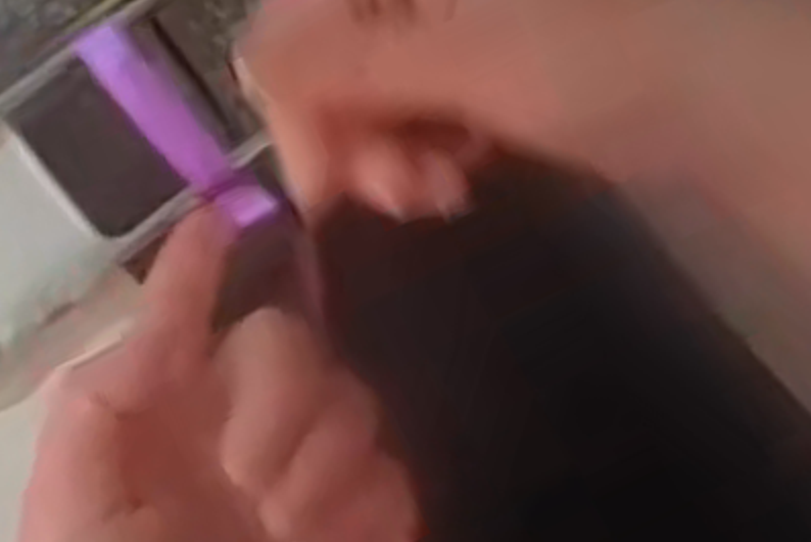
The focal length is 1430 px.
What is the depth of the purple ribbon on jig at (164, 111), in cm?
36.5
